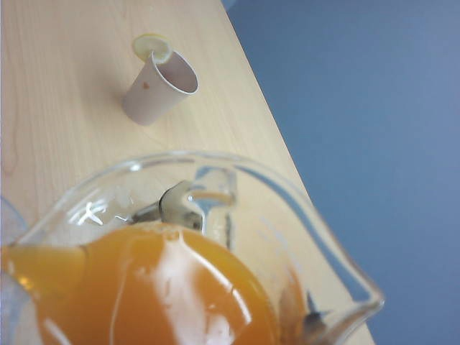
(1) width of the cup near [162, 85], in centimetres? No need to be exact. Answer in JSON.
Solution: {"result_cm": 6}
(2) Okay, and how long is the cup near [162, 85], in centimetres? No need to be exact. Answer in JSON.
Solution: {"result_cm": 11}
